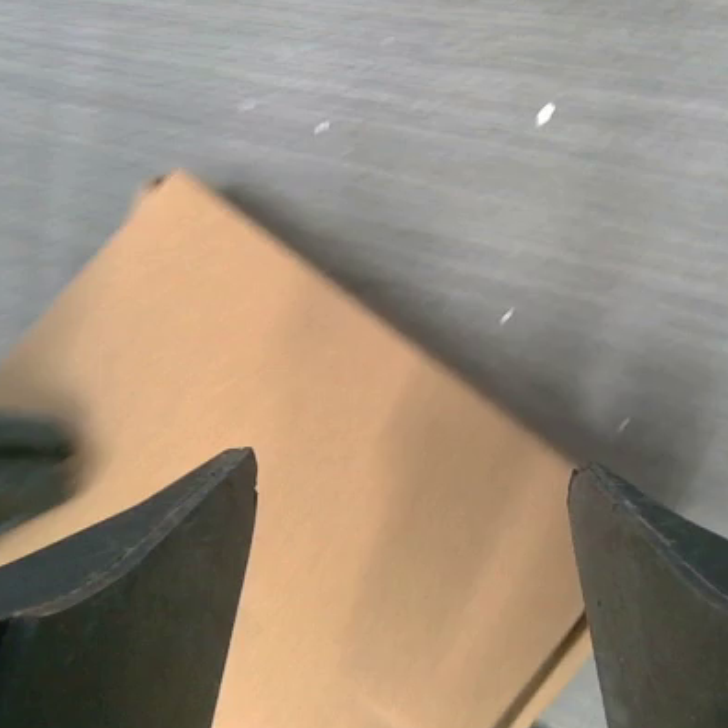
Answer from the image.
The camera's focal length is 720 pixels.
How far is the cardboard seen at <407, 631> from the end of the gripper fingers? Reply in plain English.
=> About 6.4 centimeters from the cardboard seen at <407, 631>.
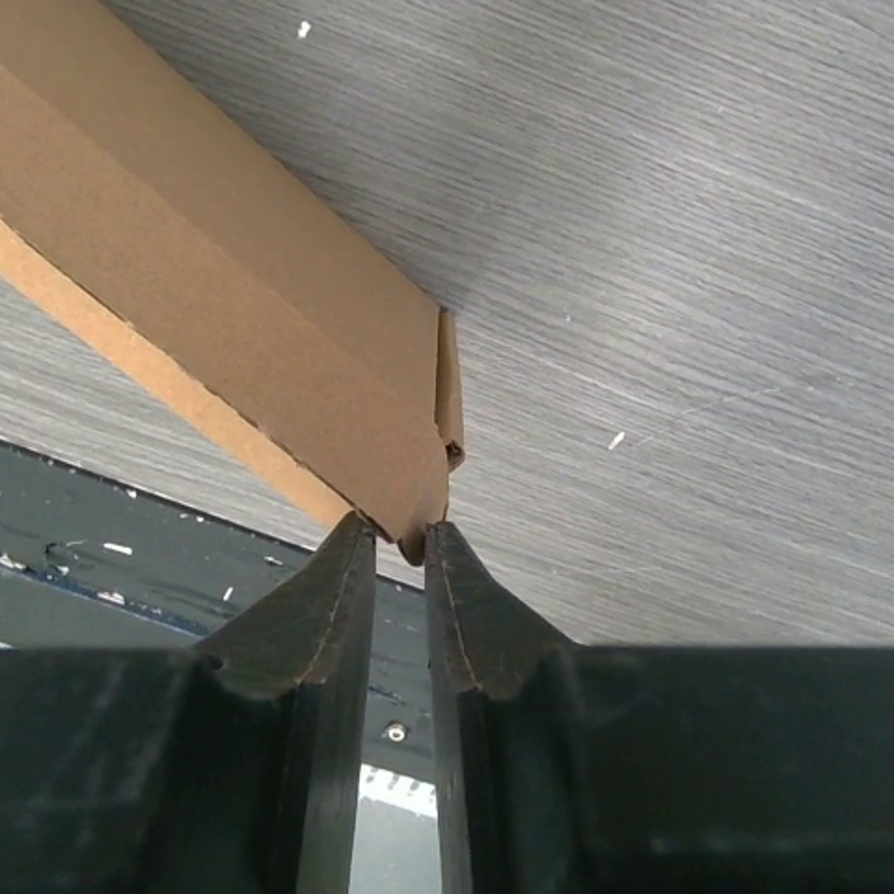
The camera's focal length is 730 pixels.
How far is the cardboard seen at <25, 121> from the end of the gripper fingers? Reply in plain English.
=> About 11.3 centimeters from the cardboard.
